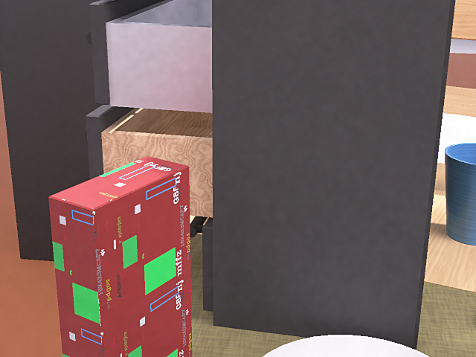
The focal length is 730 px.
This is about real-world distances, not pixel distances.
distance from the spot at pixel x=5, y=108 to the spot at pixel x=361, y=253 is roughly 156.8 centimeters
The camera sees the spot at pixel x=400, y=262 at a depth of 57.0 centimeters.
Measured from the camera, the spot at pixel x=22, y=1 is 183.7 centimeters away.
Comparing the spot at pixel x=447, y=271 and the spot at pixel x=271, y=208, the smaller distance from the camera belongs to the spot at pixel x=271, y=208.
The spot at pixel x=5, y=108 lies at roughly 194.5 centimeters from the camera.
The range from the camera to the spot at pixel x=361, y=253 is 57.4 centimeters.
